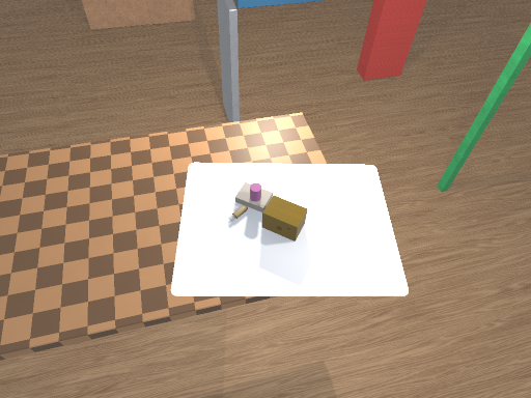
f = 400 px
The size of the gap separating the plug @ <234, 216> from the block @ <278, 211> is 5.5 cm.
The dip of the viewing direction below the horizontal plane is 51°.
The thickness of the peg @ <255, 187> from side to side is 2.9 cm.
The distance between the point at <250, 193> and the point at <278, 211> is 9.9 cm.
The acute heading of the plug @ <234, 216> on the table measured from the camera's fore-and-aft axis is 40°.
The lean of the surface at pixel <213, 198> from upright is 90°.
